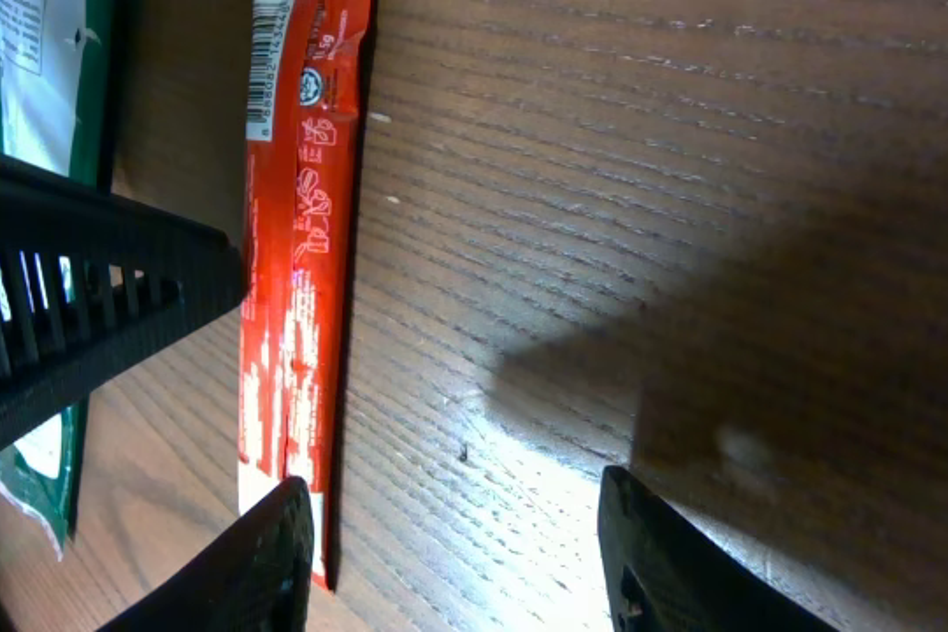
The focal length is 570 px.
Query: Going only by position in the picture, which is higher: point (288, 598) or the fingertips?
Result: the fingertips
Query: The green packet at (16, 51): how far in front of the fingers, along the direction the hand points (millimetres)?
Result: 124
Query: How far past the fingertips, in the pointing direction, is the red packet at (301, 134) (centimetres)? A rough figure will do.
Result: 6
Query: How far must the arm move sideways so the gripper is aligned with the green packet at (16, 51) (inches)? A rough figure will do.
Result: 5 to the left
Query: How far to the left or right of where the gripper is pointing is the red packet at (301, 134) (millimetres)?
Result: 31 to the left
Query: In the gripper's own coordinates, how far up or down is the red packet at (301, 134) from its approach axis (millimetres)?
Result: 55 up
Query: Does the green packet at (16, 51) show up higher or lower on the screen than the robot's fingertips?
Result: higher
